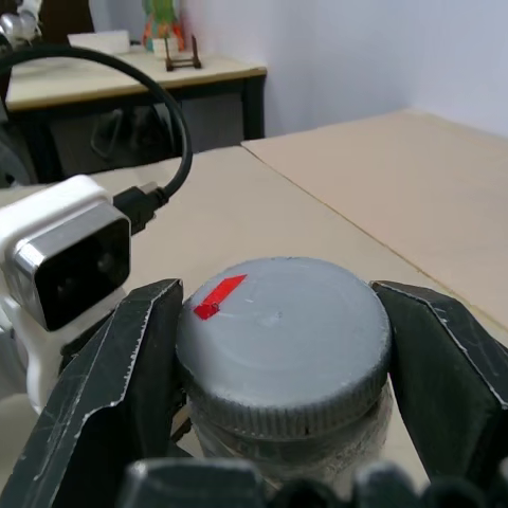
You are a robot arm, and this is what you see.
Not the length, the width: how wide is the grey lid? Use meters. around 0.043 m
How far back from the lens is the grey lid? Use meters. around 0.086 m
